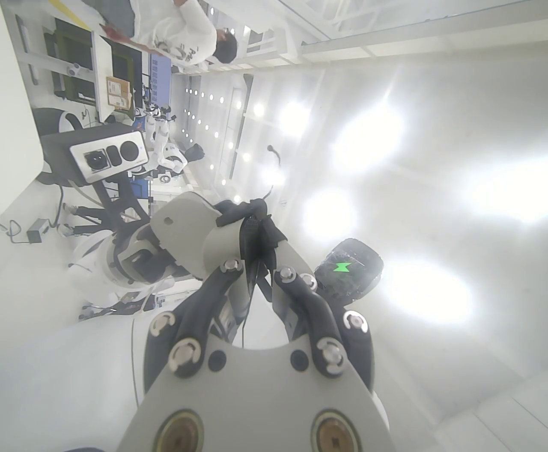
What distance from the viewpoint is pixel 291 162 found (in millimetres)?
4151

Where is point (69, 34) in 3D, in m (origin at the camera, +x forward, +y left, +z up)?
(2.173, 2.213, 2.156)

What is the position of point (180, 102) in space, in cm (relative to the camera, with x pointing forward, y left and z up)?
(639.1, 277.9, 405.9)

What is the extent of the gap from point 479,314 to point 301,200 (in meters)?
2.845

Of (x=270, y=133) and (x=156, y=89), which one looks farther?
(x=156, y=89)

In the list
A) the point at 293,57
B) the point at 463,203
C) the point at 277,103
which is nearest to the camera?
the point at 463,203

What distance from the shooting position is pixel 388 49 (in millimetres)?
2642

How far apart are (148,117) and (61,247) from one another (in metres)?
1.845

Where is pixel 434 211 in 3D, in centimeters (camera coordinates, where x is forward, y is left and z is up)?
(220.3, -197.4, 14.6)

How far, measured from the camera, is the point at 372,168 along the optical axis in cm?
276.9

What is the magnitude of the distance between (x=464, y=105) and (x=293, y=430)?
3220 mm

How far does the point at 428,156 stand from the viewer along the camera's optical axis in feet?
7.415

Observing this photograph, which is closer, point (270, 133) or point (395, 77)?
point (395, 77)

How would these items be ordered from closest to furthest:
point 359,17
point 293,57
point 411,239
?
point 411,239 < point 359,17 < point 293,57

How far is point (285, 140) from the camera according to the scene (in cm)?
427.1

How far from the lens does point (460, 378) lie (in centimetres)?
209.1

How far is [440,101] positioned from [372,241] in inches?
71.28

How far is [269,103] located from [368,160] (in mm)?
3068

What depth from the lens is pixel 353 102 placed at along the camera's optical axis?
3.061 m

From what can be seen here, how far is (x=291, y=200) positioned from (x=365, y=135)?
178.2 centimetres

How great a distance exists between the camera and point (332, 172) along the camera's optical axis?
332.1 cm

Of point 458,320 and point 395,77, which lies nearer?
point 458,320

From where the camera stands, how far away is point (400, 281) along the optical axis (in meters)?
2.486
